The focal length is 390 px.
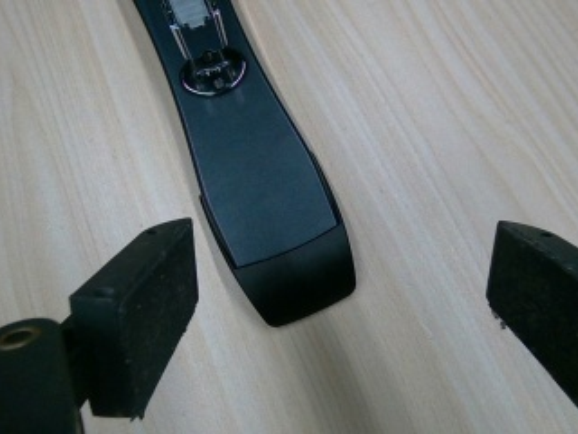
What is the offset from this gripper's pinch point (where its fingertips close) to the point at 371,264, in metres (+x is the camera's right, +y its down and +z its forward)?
(0.020, 0.013, 0.050)

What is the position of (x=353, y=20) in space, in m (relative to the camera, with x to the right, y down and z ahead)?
(0.032, -0.097, 0.191)

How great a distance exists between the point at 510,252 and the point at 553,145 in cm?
11.8

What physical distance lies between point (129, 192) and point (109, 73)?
61 mm

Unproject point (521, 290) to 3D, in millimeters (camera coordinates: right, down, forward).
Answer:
(51, 16, 84)

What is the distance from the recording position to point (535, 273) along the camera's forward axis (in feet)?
0.258

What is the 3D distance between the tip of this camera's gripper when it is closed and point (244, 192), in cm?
5.7

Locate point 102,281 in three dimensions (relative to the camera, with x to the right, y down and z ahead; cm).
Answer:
(-3.2, 1.1, 6.9)

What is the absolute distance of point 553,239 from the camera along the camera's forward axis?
82mm

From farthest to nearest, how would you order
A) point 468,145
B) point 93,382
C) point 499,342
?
point 468,145
point 499,342
point 93,382

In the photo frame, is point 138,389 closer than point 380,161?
Yes

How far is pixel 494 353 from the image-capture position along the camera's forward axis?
152 mm

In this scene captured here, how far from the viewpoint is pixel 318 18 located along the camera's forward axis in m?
0.192

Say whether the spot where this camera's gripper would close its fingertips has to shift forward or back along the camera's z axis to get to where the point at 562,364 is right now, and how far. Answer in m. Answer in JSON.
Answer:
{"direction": "back", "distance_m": 0.040}

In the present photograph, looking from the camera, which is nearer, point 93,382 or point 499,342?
point 93,382

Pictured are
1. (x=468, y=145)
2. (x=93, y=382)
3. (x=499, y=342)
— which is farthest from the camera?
(x=468, y=145)

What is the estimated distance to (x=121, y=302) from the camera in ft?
0.211

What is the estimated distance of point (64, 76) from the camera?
7.44 inches

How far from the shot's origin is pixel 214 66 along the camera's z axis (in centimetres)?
16.8

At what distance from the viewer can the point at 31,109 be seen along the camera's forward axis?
0.608 ft

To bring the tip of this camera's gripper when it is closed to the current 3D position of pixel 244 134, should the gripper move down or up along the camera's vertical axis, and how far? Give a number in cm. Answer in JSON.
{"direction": "up", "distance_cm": 4.0}

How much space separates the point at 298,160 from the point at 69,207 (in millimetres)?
101

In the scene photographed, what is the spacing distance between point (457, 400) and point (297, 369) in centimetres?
6.3

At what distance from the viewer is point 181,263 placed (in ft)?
0.290

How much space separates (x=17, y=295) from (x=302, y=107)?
0.144 m

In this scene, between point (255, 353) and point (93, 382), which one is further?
point (255, 353)

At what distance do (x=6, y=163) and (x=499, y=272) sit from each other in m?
0.200
